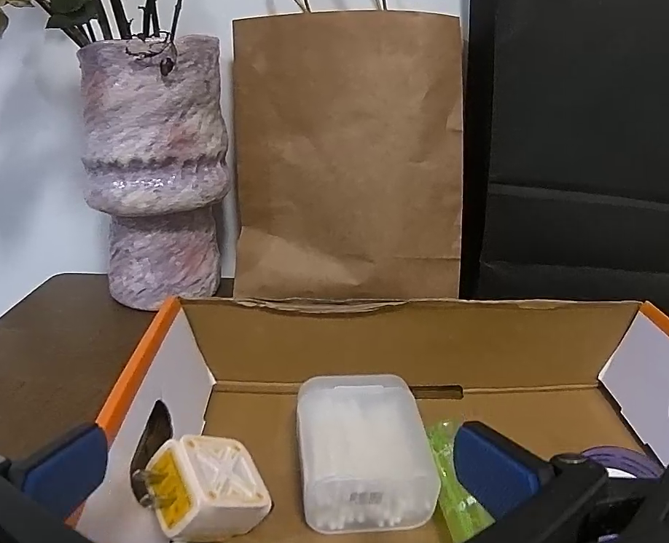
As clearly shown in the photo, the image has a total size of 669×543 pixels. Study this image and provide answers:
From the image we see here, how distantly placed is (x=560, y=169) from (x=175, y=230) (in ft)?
1.09

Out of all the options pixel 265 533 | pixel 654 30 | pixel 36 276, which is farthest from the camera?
pixel 36 276

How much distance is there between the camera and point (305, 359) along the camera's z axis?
0.36m

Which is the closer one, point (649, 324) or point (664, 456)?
point (664, 456)

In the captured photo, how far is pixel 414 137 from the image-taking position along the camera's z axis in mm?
458

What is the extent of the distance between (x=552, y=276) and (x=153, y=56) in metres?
0.38

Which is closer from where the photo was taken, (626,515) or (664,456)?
(626,515)

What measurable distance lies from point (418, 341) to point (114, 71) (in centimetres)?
31.1

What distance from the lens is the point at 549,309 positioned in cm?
34.9

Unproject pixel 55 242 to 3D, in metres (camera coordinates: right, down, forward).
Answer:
(-0.328, -0.037, 0.581)

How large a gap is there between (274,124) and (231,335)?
0.723ft

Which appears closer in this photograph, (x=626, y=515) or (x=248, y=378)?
(x=626, y=515)

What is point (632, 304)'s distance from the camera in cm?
35.0

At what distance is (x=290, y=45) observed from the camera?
0.46m

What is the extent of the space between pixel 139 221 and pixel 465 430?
0.38 meters

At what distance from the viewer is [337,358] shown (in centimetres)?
35.7

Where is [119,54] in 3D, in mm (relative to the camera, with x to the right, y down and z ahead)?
(-166, -175, 383)

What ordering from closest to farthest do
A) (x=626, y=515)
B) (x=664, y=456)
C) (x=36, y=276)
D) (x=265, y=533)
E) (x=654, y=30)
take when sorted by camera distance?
(x=626, y=515), (x=265, y=533), (x=664, y=456), (x=654, y=30), (x=36, y=276)

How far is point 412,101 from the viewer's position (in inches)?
17.78

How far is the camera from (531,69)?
39.5cm

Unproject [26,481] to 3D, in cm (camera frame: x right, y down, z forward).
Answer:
(-6.0, 4.1, 8.9)

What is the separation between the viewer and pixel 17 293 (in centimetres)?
60.8

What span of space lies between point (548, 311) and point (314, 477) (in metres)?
0.20
